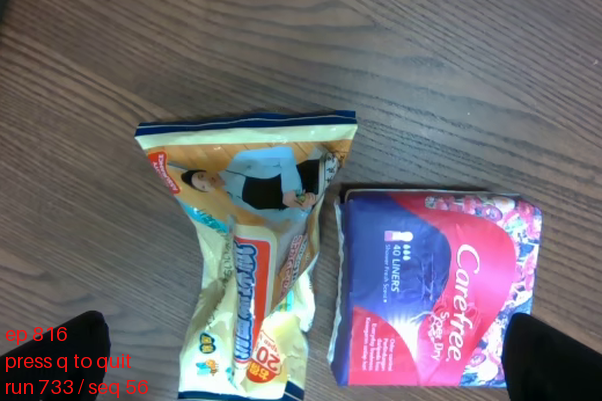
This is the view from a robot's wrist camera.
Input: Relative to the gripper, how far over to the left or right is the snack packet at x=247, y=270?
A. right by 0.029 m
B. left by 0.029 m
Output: B.
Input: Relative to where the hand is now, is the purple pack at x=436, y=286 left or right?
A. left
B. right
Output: B.
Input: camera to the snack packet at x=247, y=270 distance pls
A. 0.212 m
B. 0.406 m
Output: A.
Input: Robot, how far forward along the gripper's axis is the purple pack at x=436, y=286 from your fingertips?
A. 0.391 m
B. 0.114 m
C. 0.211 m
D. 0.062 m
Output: B.
